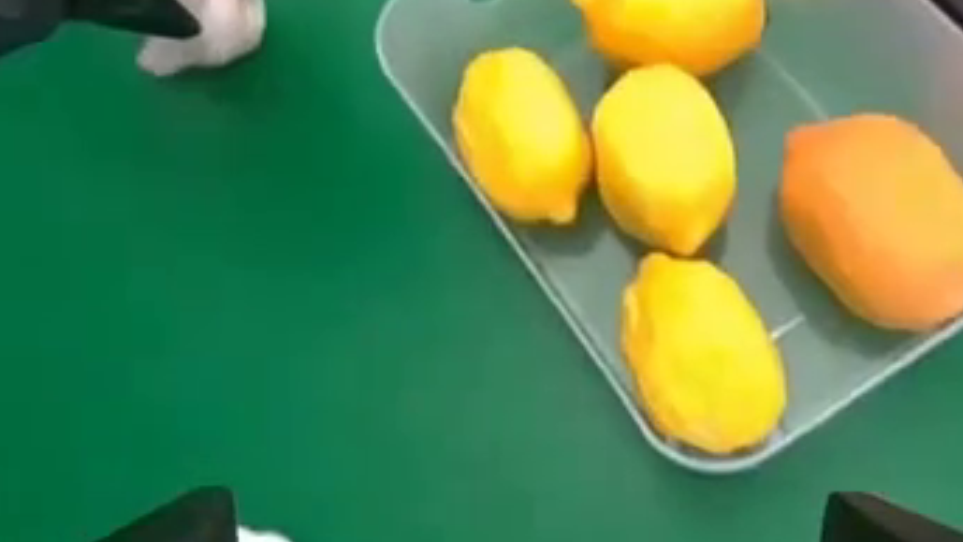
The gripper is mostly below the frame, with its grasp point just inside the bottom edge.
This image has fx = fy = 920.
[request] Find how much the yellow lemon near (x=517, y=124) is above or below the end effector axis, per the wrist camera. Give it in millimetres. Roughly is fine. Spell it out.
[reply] up twenty-six millimetres
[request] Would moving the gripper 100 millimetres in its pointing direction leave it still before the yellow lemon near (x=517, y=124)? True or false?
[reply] true
